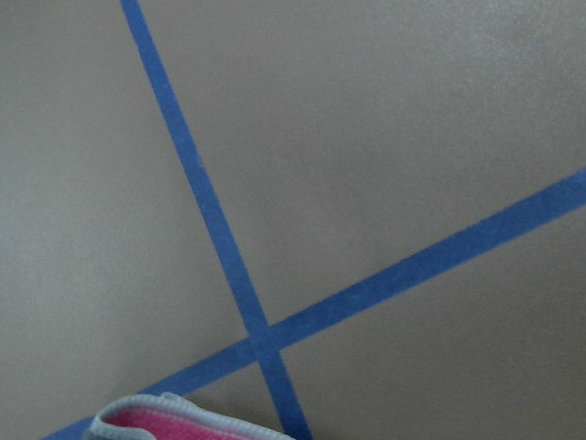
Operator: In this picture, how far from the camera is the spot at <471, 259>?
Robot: 16.4 centimetres
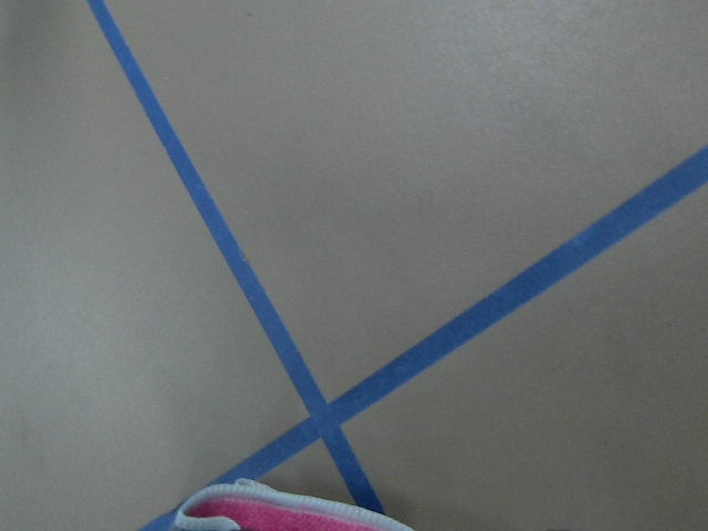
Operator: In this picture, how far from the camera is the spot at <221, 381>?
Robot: 23.8 centimetres
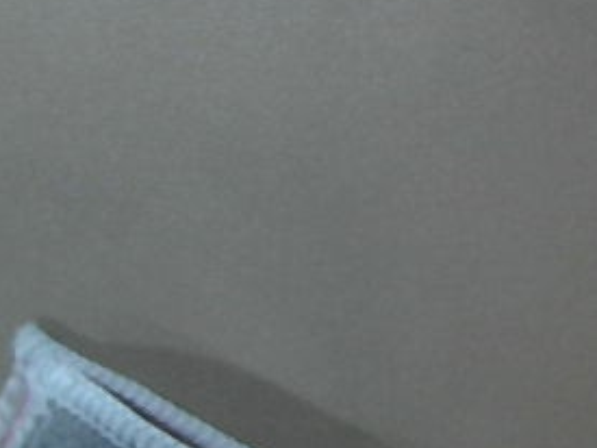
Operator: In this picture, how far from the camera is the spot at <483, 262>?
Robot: 16.5 centimetres
